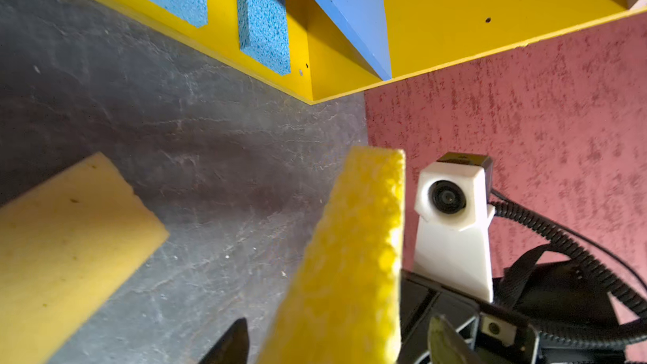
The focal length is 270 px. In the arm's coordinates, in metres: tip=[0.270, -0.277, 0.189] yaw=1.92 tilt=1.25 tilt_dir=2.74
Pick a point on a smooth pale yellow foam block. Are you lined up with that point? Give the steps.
Smooth pale yellow foam block: pixel (44, 251)
Where the gripper would land if it went straight down: (94, 307)
Offset right in the image ≈ -0.029 m
Offset up in the image ≈ 0.030 m
Image right, in the arm's axes = (cos(yaw), sin(yaw)) = (cos(1.92), sin(1.92)) = (-0.342, 0.940)
Image up, in the arm's axes = (-sin(yaw), cos(yaw)) = (-0.940, -0.342)
Move = offset right × image right + offset up × image up = -0.029 × (-0.342, 0.940) + 0.030 × (-0.940, -0.342) = (-0.018, -0.038) m
Target = tip + move = (0.270, -0.277) + (-0.018, -0.038) = (0.252, -0.315) m
Length of the move = √((-0.018)² + (-0.038)²) = 0.042 m
Lined up (within 0.02 m)? 0.042 ≥ 0.02, so no
